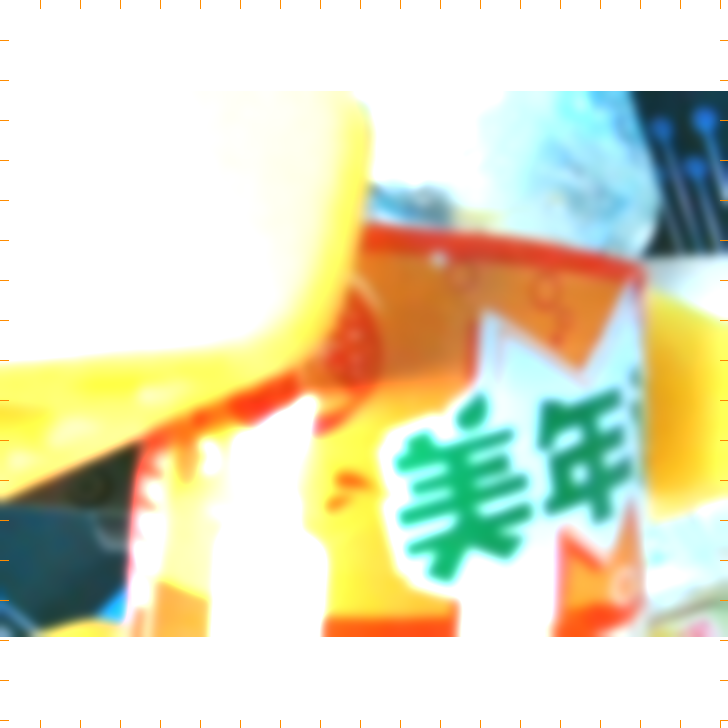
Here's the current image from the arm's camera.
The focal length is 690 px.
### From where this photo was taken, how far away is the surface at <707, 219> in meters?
0.607 m

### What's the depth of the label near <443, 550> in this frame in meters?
0.053 m

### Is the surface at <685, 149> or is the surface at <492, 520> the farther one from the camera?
the surface at <685, 149>

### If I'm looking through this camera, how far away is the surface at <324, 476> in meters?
0.052 m

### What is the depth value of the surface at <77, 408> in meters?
0.046 m

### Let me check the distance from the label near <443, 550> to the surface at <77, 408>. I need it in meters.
0.029 m

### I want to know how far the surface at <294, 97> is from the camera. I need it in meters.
0.035 m

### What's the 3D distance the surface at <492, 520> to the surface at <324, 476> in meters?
0.014 m

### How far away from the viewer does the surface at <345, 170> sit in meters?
0.036 m

